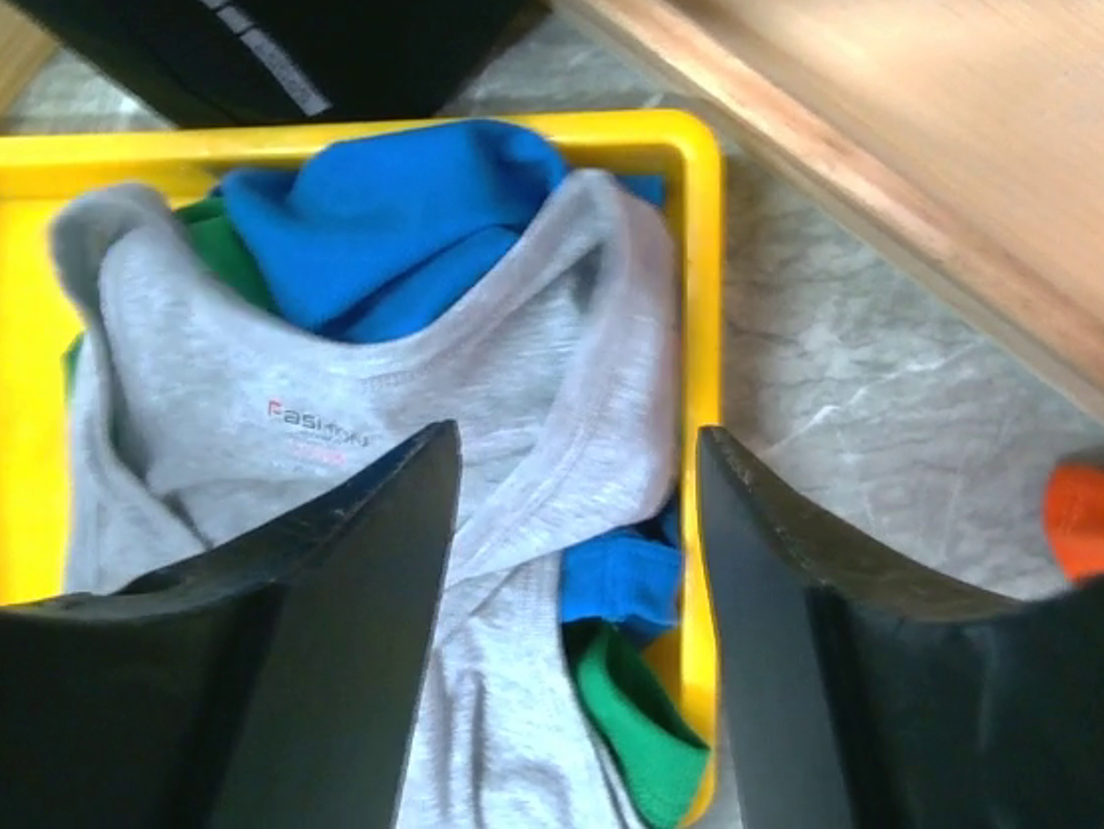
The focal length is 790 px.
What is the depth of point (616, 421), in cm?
23.6
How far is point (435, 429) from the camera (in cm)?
13.7
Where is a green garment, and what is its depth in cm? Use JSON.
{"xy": [658, 754], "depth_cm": 24.7}
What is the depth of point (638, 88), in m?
0.325
